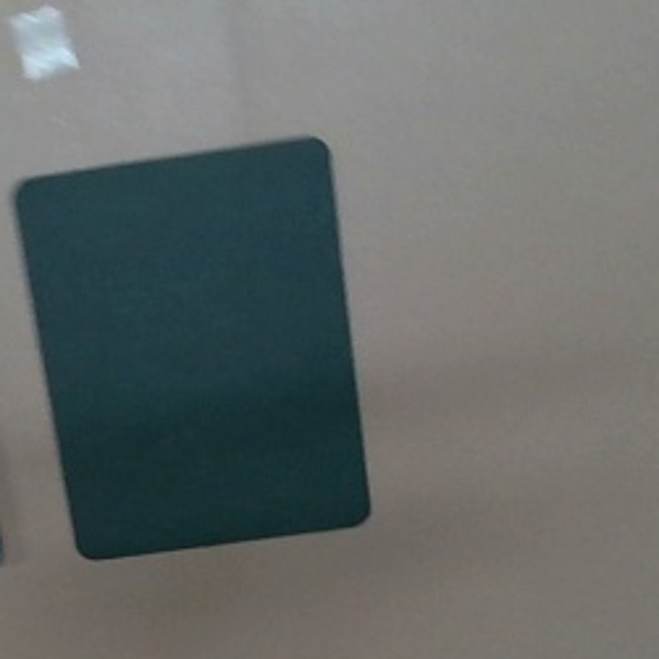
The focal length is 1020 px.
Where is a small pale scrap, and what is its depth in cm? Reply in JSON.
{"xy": [40, 30], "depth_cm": 49.9}
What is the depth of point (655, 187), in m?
0.513
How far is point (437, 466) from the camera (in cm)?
54.9
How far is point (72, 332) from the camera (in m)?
0.534
